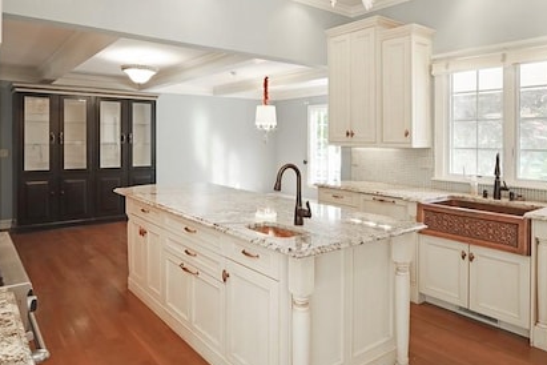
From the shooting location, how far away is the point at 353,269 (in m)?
2.26

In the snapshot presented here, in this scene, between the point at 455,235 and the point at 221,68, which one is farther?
the point at 221,68

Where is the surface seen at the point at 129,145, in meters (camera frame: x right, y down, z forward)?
(-2.43, -0.63, 6.88)

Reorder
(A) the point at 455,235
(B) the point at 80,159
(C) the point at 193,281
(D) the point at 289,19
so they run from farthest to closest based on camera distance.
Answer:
(B) the point at 80,159 → (D) the point at 289,19 → (A) the point at 455,235 → (C) the point at 193,281

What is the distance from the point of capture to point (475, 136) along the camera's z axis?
3.62m

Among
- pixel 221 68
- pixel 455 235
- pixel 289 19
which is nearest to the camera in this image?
pixel 455 235

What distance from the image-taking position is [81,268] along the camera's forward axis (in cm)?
449

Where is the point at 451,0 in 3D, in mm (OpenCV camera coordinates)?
(1590, -1623, 3564)

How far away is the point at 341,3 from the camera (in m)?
4.09

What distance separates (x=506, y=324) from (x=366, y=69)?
2.33m

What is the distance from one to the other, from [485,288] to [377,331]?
1.11m

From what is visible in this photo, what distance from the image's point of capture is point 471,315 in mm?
3242

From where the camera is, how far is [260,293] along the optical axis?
210 cm

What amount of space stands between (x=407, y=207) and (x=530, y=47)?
1.56 metres

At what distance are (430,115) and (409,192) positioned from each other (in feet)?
2.50

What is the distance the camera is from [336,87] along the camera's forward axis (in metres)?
4.11

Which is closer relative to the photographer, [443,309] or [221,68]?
[443,309]

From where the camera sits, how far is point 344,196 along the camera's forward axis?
3948 millimetres

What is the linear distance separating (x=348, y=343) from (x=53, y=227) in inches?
219

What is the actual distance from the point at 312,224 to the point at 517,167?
81.3 inches

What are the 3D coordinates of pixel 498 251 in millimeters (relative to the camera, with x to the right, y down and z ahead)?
(1559, 465, 2939)

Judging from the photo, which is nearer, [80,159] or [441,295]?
[441,295]

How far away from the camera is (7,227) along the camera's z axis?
6437mm
